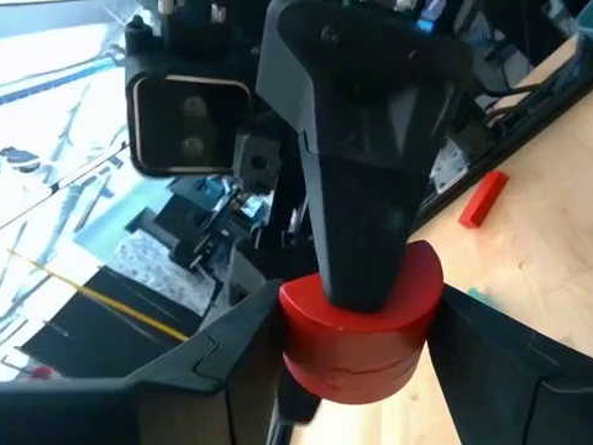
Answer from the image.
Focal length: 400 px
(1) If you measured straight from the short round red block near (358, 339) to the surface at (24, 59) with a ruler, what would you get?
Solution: ~4450 mm.
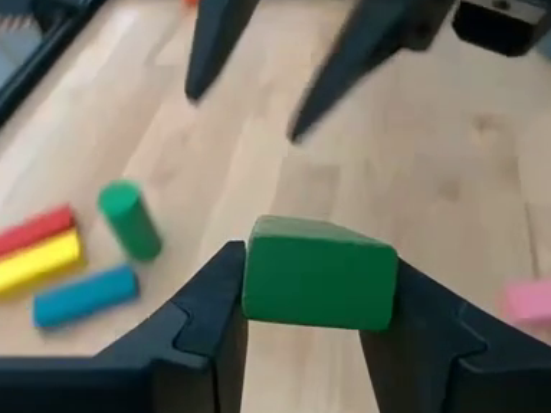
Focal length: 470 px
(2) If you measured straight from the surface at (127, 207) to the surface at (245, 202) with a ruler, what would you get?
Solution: ~102 mm.
